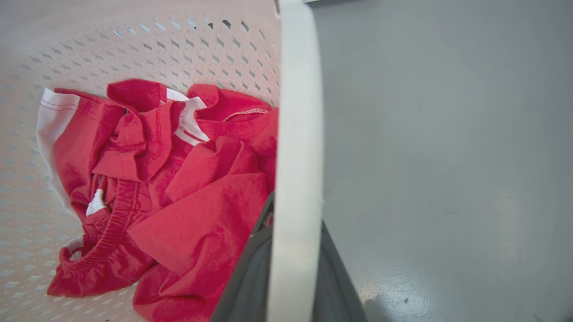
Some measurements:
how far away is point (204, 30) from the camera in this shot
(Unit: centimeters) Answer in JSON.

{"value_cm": 13.0}

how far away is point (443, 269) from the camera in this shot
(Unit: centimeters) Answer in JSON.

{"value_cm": 15.1}

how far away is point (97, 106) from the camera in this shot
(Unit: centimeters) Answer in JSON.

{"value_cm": 18.7}

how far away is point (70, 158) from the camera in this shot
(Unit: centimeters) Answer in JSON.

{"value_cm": 19.3}

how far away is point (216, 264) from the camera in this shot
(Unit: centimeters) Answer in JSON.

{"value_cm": 12.4}

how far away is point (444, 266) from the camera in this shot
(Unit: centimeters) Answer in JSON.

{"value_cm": 15.1}

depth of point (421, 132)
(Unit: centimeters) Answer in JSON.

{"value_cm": 17.0}

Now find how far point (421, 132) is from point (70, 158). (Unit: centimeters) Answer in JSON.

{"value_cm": 30.4}

